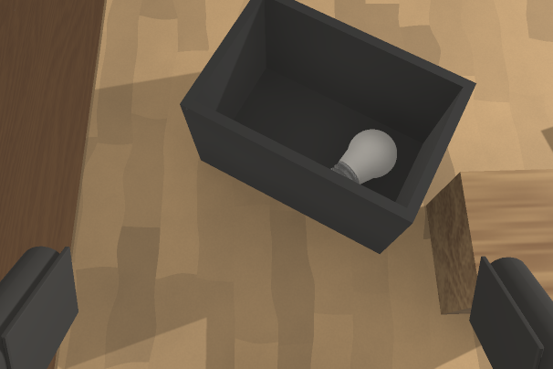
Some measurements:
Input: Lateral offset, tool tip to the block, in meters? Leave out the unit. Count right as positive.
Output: 0.091
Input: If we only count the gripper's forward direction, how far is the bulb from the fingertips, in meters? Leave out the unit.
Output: 0.110
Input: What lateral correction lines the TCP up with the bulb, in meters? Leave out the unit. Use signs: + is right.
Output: 0.039
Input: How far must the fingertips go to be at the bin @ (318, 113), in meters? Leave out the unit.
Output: 0.147
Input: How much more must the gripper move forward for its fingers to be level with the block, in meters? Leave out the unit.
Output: 0.066
